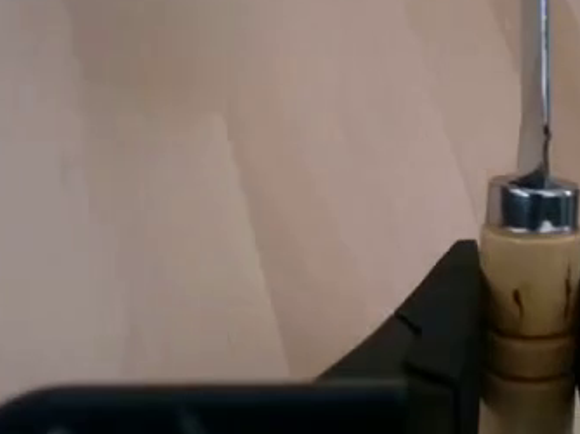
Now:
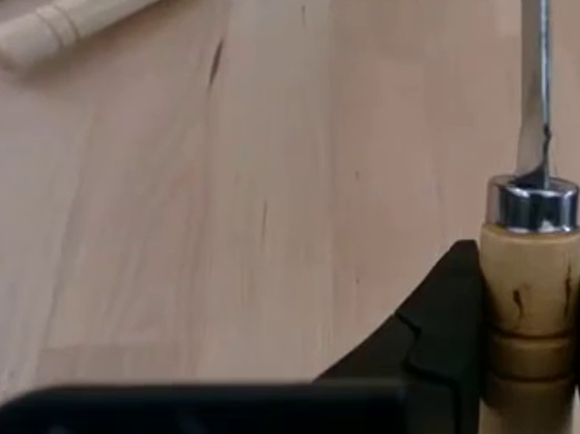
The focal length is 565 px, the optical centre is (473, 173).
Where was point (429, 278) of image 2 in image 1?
on the gripper
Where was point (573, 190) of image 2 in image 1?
moved
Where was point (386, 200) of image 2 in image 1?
out of view
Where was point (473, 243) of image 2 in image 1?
on the gripper
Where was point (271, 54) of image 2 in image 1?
out of view
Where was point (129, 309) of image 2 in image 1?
out of view
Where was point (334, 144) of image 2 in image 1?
out of view
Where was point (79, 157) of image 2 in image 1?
out of view
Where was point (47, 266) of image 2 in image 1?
out of view
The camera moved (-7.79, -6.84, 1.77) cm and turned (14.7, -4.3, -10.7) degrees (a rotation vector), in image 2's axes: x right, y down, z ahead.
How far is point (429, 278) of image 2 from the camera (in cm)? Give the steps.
Same point in image 1: it moves with the camera, so can't triangulate
Depth by eye ≈ 8.8 cm
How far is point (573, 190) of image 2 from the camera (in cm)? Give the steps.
Same point in image 1: it moved, so can't triangulate
Depth by eye ≈ 9.2 cm
